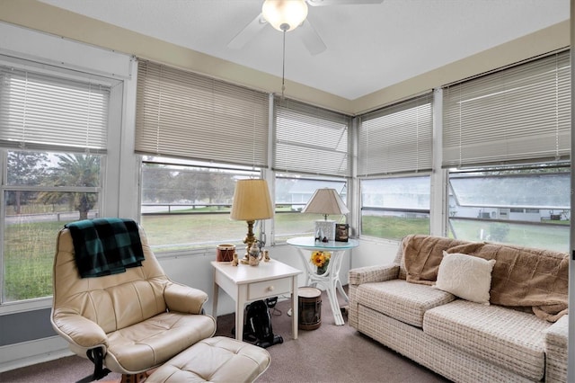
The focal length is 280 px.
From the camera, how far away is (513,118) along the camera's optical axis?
2.55 metres

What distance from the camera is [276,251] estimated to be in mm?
3297

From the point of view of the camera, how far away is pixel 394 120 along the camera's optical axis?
358 centimetres

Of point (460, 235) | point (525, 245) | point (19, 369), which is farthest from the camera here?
point (460, 235)

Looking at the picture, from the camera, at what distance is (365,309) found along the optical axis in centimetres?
248

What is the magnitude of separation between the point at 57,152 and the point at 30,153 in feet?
0.55

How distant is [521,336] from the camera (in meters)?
1.63

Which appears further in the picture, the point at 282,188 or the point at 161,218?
the point at 282,188

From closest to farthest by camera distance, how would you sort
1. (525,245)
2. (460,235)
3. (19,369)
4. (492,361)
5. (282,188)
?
1. (492,361)
2. (19,369)
3. (525,245)
4. (460,235)
5. (282,188)

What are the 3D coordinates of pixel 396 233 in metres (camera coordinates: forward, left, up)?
(3.52, -1.38, -0.53)

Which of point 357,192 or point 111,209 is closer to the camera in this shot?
point 111,209

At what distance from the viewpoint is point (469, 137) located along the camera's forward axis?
2826mm

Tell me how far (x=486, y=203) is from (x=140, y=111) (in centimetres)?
340

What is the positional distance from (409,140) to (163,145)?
2775 millimetres

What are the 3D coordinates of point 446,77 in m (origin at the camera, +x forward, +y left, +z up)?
(3.00, -1.72, 1.23)

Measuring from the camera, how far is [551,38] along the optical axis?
2316 millimetres

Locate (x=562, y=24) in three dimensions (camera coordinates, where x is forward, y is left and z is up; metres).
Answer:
(2.24, -2.22, 1.34)

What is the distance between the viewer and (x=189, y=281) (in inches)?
107

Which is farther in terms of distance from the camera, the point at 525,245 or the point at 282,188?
the point at 282,188

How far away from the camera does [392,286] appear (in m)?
2.48

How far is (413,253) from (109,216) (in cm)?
282

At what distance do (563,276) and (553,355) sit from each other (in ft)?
2.44

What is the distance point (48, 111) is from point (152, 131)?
74 cm
